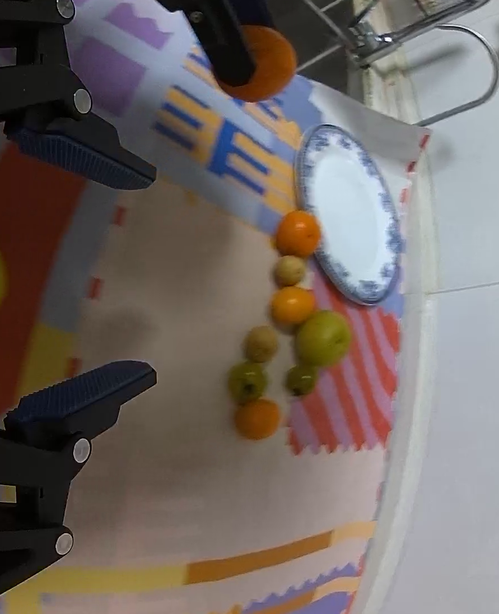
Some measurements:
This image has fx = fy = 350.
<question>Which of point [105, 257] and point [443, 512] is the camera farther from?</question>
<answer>Point [443, 512] is more distant.</answer>
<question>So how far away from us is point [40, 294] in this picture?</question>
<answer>It's roughly 0.171 m from the lens.</answer>
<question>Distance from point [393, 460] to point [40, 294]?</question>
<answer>roughly 0.421 m</answer>
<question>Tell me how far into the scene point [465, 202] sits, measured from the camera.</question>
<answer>That's 0.419 m.</answer>
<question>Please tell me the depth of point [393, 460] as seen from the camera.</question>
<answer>Approximately 0.383 m.</answer>
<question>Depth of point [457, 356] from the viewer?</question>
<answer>It's 0.378 m away.</answer>
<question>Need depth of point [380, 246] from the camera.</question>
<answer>Approximately 0.430 m.</answer>
